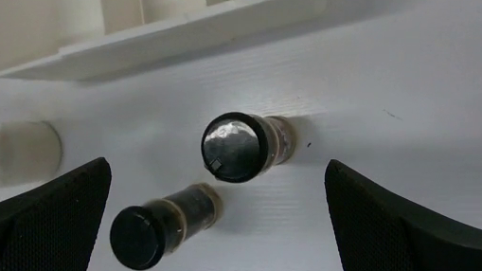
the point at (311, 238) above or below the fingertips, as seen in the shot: Below.
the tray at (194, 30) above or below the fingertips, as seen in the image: Above.
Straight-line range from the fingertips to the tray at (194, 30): 14.2 centimeters.
